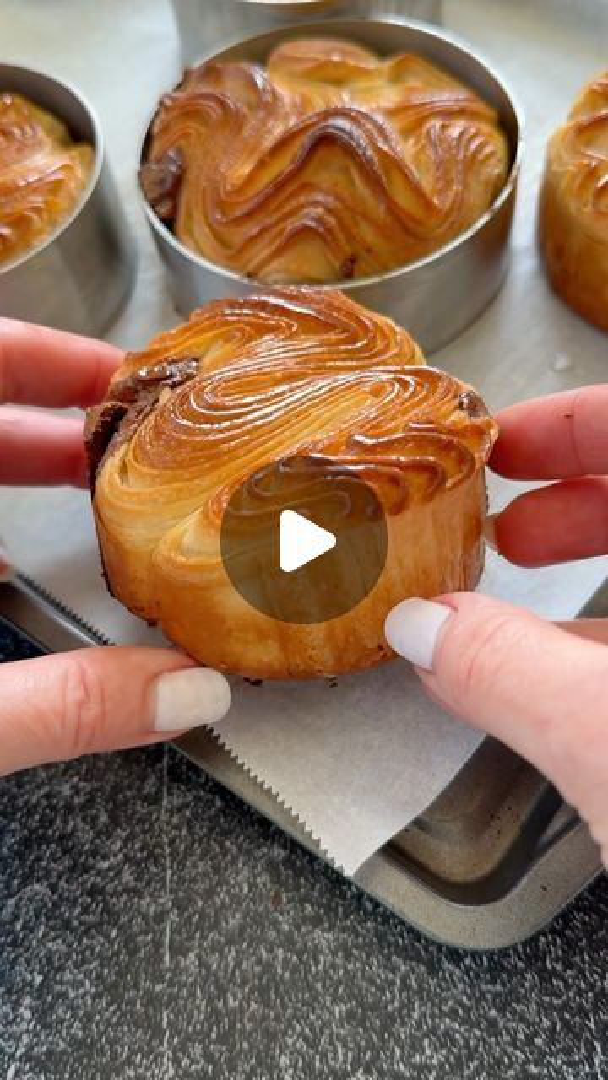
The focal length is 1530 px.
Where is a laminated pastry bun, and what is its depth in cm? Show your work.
Pixel: (279, 417)
Edge pixels: (97, 508), (492, 424)
Apparent span = √((492 − 97)² + (508 − 424)²) = 404 px
Actual span ≈ 9.0 cm
Distance from the camera = focal length × actual span / apparent span = 1530 × 9.0 / 404 = 34.1 cm
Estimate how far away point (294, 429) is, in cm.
33.6
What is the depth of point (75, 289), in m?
0.461
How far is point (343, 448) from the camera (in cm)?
32.8
